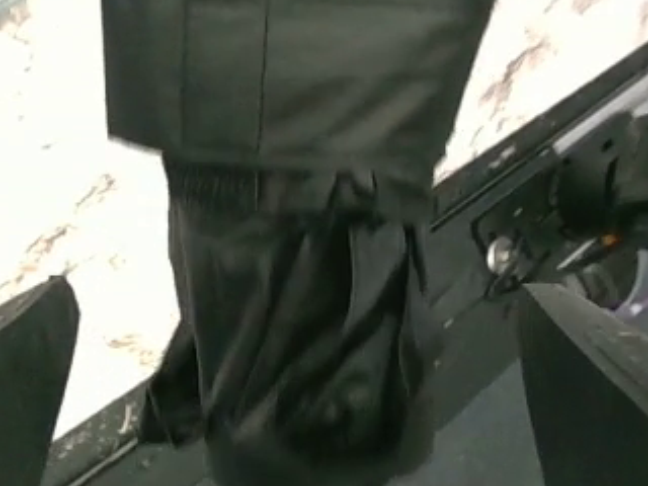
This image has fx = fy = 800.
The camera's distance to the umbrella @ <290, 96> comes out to 13.2 cm.
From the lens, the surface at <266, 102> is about 13.1 cm away.
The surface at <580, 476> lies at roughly 11.6 cm from the camera.
